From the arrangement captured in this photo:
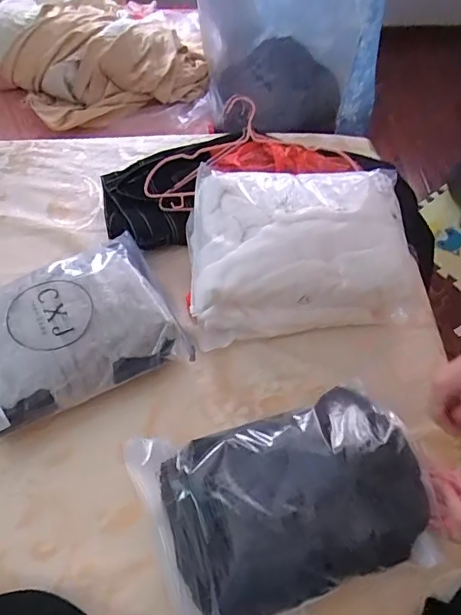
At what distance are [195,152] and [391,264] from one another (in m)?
0.458

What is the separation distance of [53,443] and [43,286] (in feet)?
0.829

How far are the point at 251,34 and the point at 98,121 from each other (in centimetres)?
61.7

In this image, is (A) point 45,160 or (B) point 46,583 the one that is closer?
(B) point 46,583

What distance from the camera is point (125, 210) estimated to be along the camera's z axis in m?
0.931

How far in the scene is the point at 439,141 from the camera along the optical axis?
1.811 metres

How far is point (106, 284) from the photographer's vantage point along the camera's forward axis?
31.29 inches

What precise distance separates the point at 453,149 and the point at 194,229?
53.85 inches

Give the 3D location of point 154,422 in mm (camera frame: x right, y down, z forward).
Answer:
(-126, 189, 778)

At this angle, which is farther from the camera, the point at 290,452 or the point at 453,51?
the point at 453,51

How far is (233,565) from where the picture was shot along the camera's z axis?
557mm

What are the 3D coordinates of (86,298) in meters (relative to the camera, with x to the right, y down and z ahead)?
(-0.235, -0.015, 0.769)

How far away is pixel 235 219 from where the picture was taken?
0.795 m

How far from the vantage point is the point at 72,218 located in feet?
3.300

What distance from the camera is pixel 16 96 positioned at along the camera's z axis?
142.9cm

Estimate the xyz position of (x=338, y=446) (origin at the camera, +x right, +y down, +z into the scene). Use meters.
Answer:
(0.145, 0.186, 0.627)

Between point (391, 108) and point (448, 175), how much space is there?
1.121 feet

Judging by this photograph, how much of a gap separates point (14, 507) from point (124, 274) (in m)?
0.397

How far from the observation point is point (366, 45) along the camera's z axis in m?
1.165

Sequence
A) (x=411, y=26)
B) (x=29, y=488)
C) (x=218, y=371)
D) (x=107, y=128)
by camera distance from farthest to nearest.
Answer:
(x=411, y=26) → (x=107, y=128) → (x=218, y=371) → (x=29, y=488)

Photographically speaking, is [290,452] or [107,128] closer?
[290,452]

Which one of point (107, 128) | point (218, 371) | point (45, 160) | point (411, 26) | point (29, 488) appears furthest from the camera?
point (411, 26)

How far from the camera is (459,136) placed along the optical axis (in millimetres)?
1790
